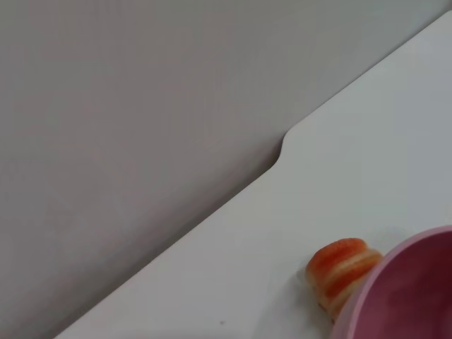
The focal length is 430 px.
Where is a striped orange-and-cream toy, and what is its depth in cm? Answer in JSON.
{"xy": [340, 266], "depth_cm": 30.5}
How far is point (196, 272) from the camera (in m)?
0.347
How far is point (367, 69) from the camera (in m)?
0.527
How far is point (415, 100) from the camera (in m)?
0.480
